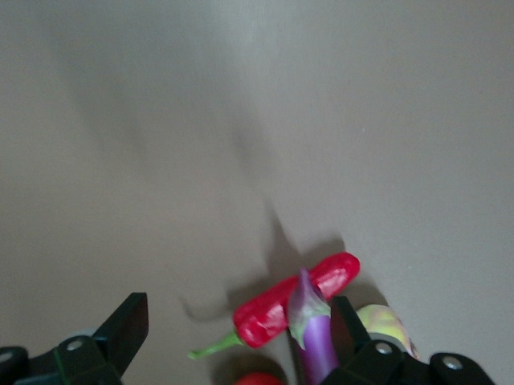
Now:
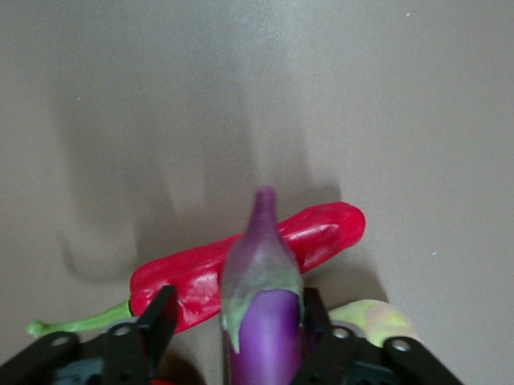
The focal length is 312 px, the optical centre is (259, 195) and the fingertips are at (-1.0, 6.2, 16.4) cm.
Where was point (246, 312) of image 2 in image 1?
[305, 329]
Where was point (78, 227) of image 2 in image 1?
[190, 290]
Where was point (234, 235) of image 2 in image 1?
[285, 280]
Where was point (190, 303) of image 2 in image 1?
[270, 326]
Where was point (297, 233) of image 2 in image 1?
[322, 277]
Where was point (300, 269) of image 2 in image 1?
[328, 301]
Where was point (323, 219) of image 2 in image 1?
[335, 266]
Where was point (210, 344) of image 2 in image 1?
[281, 345]
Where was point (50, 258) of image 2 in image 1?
[176, 311]
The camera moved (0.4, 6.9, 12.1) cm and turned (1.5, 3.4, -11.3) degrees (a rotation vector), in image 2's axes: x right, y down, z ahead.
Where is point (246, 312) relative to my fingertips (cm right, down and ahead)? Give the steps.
In image 1: (305, 329)
Lens distortion: small
Without the rotation = (305, 329) rotated by (-1.5, -3.4, 11.3) degrees = (259, 343)
Disparity in y = 343 - 312 = 31 px
Pixels from centre = 343 - 195 = 148 px
Depth = (focal length * move down - pixels from centre * move ahead) / disparity = (312 * 6.9 - 148 * 12.1) / 31 = (2152.8 - 1790.8) / 31 = 362 / 31 = 11.7 cm
Right of the camera = (x - centre x) * depth / focal length = (246 - 259) * 11.7 / 312 = -0.5 cm
Down from the camera = (y - centre y) * depth / focal length = (312 - 195) * 11.7 / 312 = 4.4 cm
Offset = (right, down, depth) - fingertips = (-0.5, 4.4, 11.7) - (-1.0, 6.2, 16.4) = (0.5, -1.8, -4.7) cm
Would closing now pinch that exact spot? no
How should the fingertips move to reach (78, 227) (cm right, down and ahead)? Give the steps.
In image 1: (190, 290)
Lens distortion: small
Without the rotation = (190, 290) rotated by (-1.5, -3.4, 11.3) degrees = (151, 283)
Disparity in x = 151 - 78 = 73 px
Pixels from centre = 151 - 259 = -108 px
Depth = (focal length * move right - pixels from centre * move ahead) / disparity = (312 * 0.4 - (-108) * 12.1) / 73 = (124.8 - (-1306.8)) / 73 = 1431.6 / 73 = 19.6 cm
Right of the camera = (x - centre x) * depth / focal length = (78 - 259) * 19.6 / 312 = -11.4 cm
Down from the camera = (y - centre y) * depth / focal length = (227 - 195) * 19.6 / 312 = 2.0 cm
Offset = (right, down, depth) - fingertips = (-11.4, 2.0, 19.6) - (-1.0, 6.2, 16.4) = (-10.4, -4.2, 3.2) cm
Would closing now pinch that exact spot? no
